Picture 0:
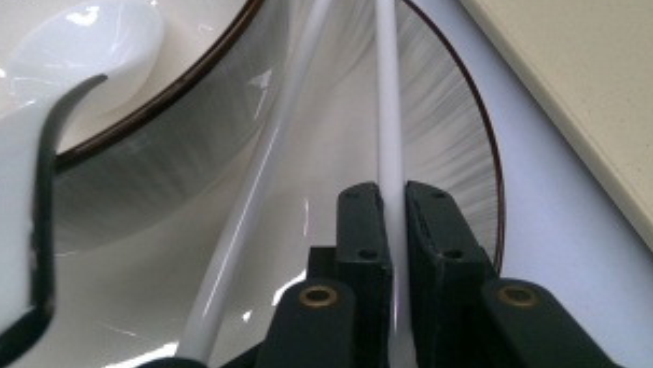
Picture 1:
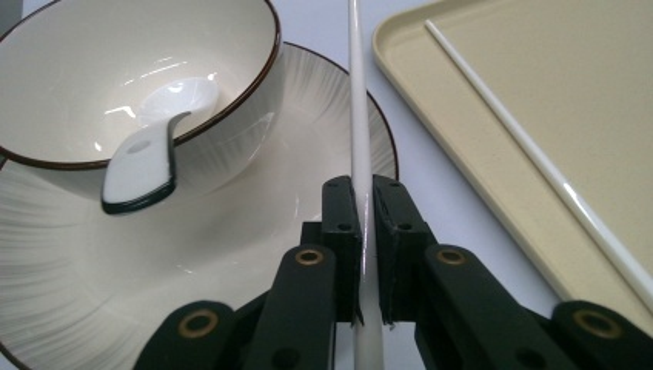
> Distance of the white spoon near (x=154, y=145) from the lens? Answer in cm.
~8.6 centimeters
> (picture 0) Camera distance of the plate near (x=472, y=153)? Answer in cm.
~11.5 centimeters
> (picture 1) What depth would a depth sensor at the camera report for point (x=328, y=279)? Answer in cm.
~6.5 centimeters
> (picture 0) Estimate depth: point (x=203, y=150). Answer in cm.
~8.4 centimeters
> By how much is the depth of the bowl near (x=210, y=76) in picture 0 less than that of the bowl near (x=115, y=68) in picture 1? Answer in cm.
8.9 centimeters
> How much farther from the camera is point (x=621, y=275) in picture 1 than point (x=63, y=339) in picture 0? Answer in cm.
2.4 centimeters
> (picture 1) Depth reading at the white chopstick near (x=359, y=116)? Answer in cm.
~12.9 centimeters
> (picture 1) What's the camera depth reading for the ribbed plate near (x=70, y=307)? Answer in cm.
~13.6 centimeters
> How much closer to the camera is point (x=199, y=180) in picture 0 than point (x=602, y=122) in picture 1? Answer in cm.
9.6 centimeters
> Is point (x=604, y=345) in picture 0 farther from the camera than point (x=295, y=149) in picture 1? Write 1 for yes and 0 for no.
0
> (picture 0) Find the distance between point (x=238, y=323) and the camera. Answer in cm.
~10.9 centimeters
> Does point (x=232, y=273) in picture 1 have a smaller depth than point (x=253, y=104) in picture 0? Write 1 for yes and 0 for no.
0
